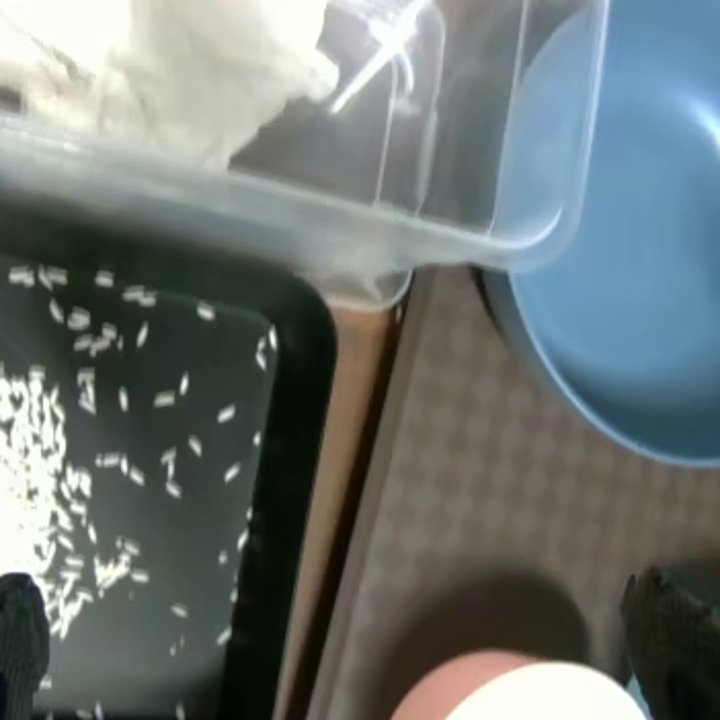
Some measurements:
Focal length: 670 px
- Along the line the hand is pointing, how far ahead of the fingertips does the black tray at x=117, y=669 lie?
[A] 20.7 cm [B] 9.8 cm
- [B]
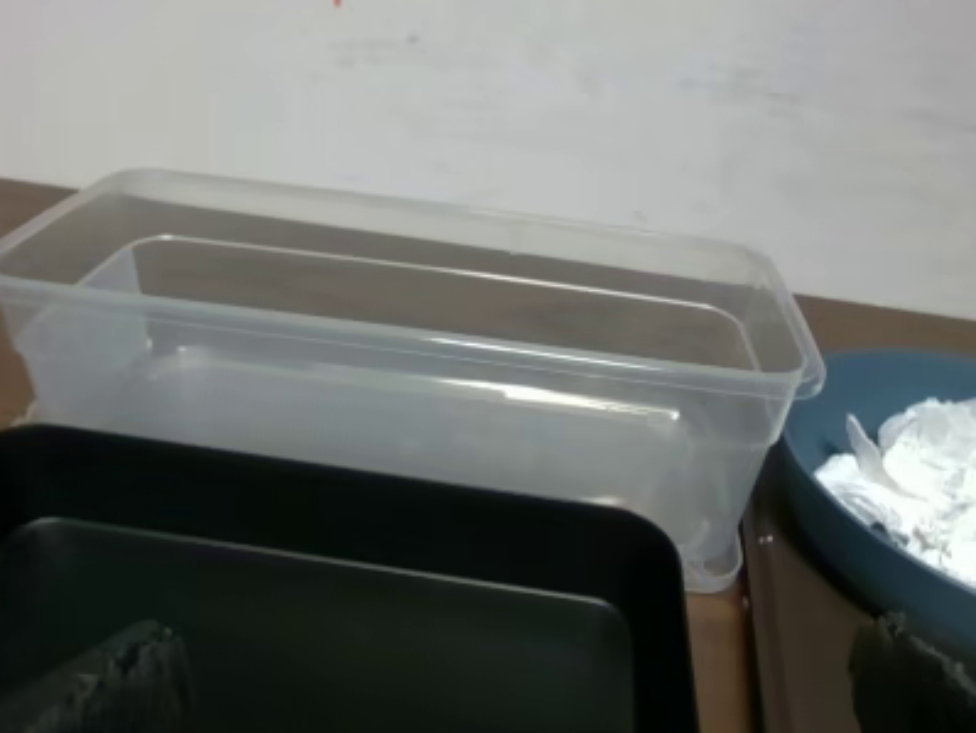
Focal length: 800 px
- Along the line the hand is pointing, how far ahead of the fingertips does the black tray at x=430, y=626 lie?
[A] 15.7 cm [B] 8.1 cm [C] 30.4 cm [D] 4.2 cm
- [A]
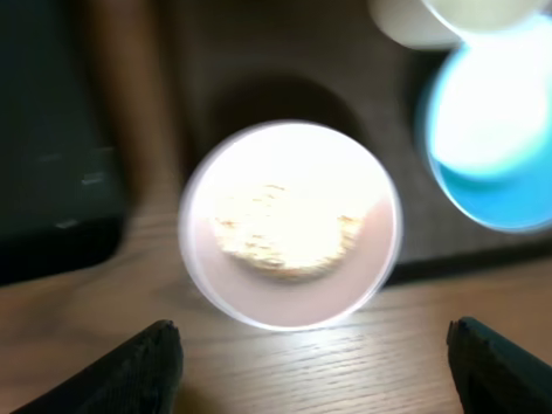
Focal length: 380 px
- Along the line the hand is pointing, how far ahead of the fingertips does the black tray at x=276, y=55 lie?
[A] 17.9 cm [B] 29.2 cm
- [A]
